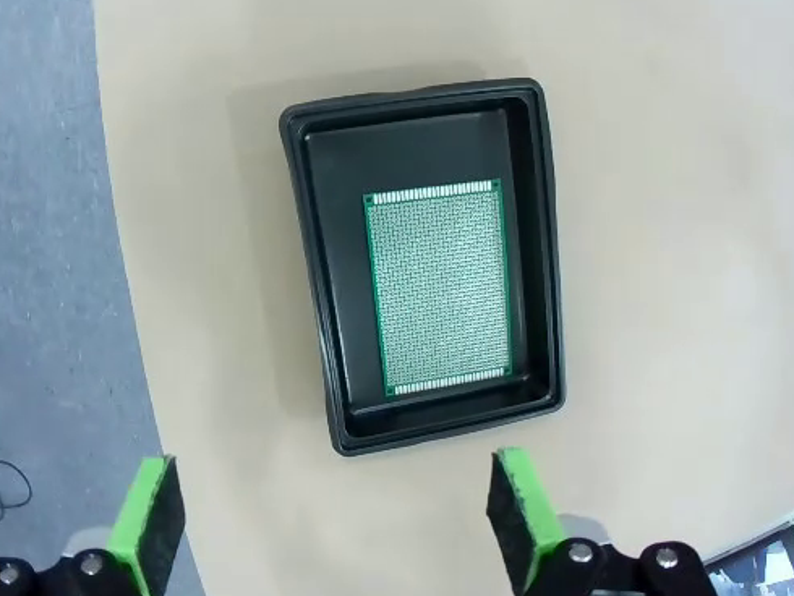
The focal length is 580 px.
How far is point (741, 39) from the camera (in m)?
0.311
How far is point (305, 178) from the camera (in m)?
0.281
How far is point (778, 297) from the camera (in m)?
0.358
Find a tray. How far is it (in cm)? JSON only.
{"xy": [321, 277], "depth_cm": 29.2}
